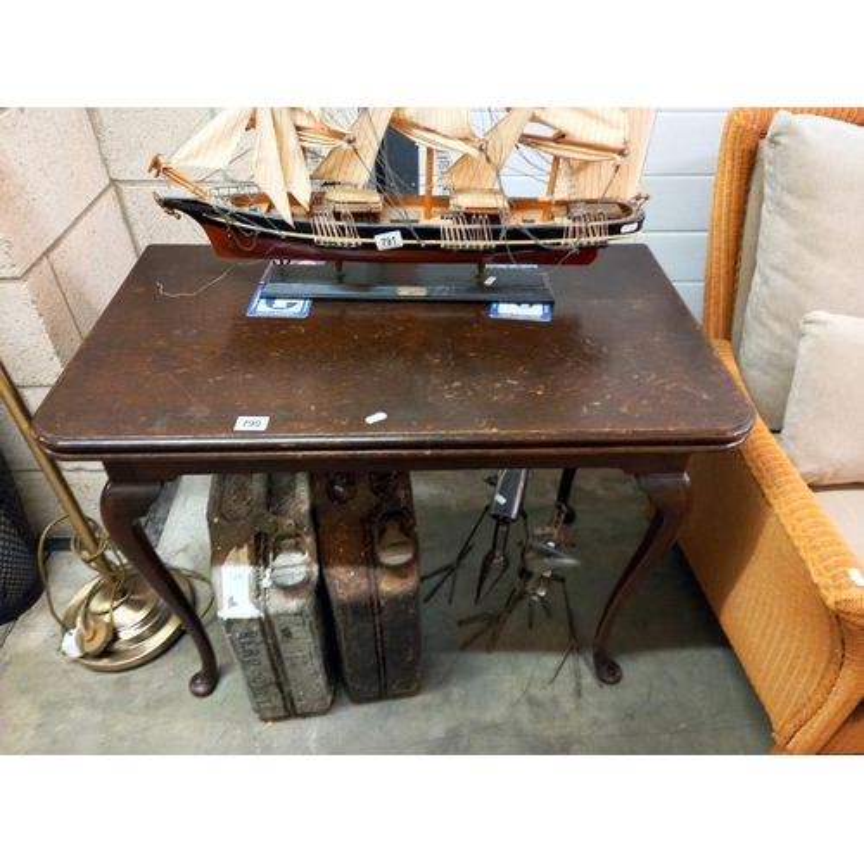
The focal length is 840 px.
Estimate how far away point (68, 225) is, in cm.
143.9
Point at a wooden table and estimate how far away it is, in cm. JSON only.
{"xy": [401, 374], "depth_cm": 114.4}
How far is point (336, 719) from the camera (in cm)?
145.9
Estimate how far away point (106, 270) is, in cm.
156.9
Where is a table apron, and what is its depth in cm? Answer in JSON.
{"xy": [391, 460], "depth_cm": 108.4}
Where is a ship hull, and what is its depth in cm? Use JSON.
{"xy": [381, 239], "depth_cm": 117.4}
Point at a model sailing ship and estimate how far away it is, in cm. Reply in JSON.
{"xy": [455, 204], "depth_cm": 119.0}
